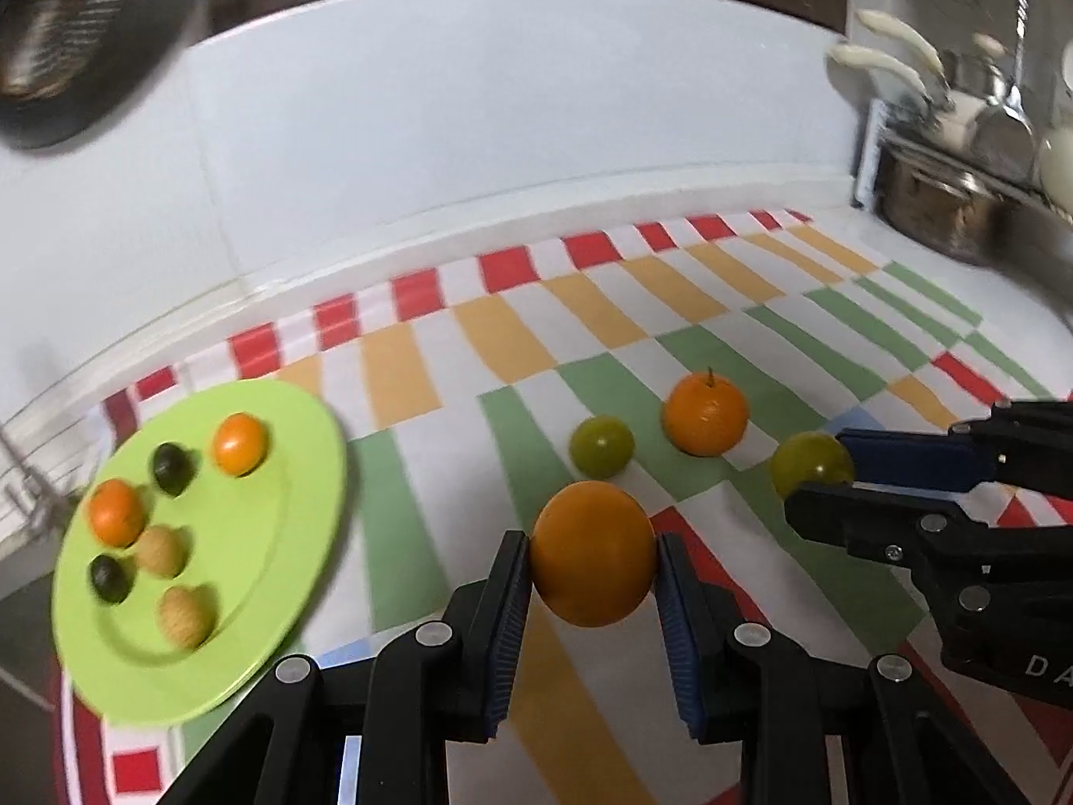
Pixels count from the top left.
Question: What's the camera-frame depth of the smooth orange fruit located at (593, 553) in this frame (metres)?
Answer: 0.110 metres, roughly.

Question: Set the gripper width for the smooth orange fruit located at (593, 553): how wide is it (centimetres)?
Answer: roughly 3.1 centimetres

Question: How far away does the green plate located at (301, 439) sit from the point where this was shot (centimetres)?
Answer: It's roughly 21.9 centimetres from the lens.

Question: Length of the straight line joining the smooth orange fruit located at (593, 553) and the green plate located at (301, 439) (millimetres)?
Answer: Close to 189 millimetres.

